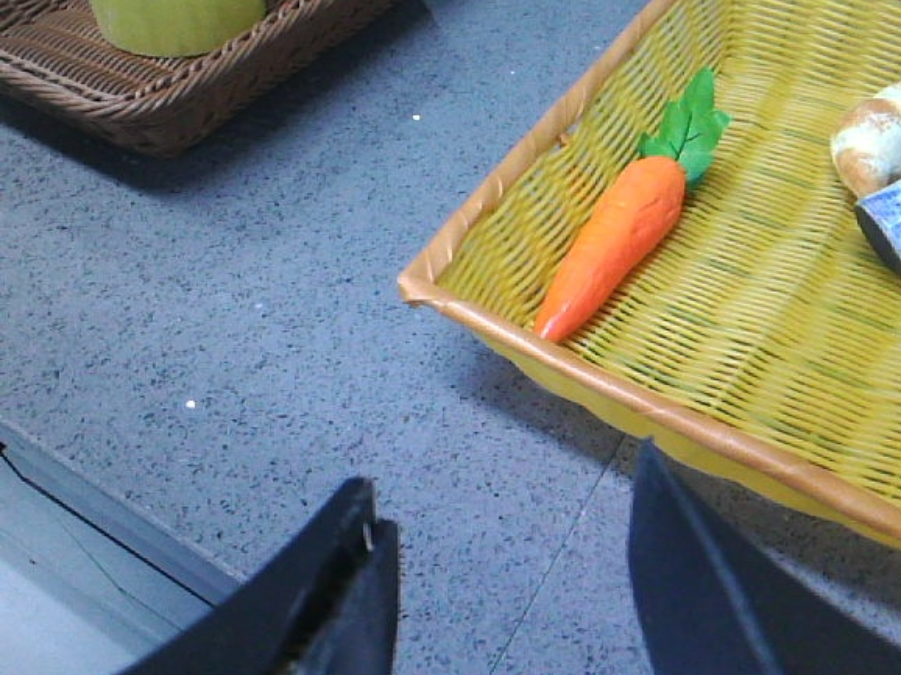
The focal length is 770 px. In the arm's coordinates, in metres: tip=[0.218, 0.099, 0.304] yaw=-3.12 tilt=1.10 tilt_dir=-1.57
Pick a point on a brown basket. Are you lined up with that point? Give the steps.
Brown basket: at (153, 106)
Spot straight below the gripper: below the picture
Gap right in the picture ≈ -0.172 m
Gap up in the picture ≈ 0.289 m
Picture right, in the arm's axes = (cos(yaw), sin(yaw)) = (cos(-3.12), sin(-3.12)) = (-1.000, -0.022)
Picture up, in the arm's axes = (-sin(yaw), cos(yaw)) = (0.022, -1.000)
Move = gap right · picture right + gap up · picture up = -0.172 · (-1.000, -0.022) + 0.289 · (0.022, -1.000) = (0.178, -0.285) m
Goal = tip + move = (0.218, 0.099) + (0.178, -0.285) = (0.396, -0.186) m
Length of the move = √(0.178² + (-0.285)²) = 0.336 m
Lined up (within 0.02 m)? 0.336 ≥ 0.02, so no
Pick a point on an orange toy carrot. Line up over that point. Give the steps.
Orange toy carrot: at (635, 212)
Spot straight below the gripper: below the picture
Gap right in the picture ≈ 0.071 m
Gap up in the picture ≈ 0.244 m
Picture right, in the arm's axes = (cos(yaw), sin(yaw)) = (cos(-3.12), sin(-3.12)) = (-1.000, -0.022)
Picture up, in the arm's axes = (-sin(yaw), cos(yaw)) = (0.022, -1.000)
Move = gap right · picture right + gap up · picture up = 0.071 · (-1.000, -0.022) + 0.244 · (0.022, -1.000) = (-0.066, -0.246) m
Goal = tip + move = (0.218, 0.099) + (-0.066, -0.246) = (0.152, -0.147) m
Length of the move = √((-0.066)² + (-0.246)²) = 0.255 m
Already lined up (within 0.02 m)? 0.255 ≥ 0.02, so no
